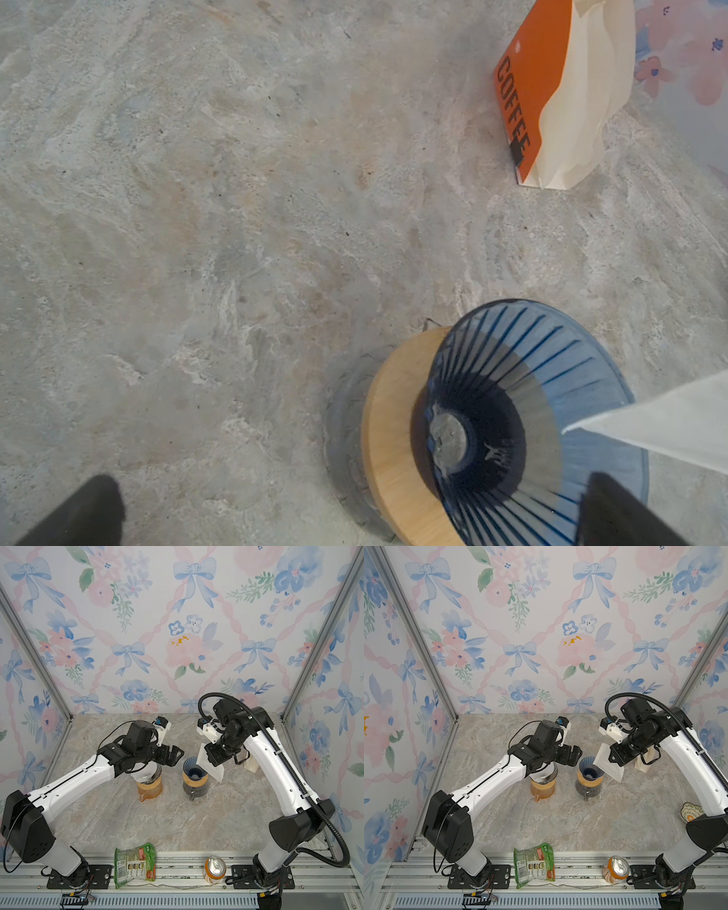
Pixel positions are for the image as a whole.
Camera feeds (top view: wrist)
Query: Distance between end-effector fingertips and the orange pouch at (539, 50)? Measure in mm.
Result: About 401 mm
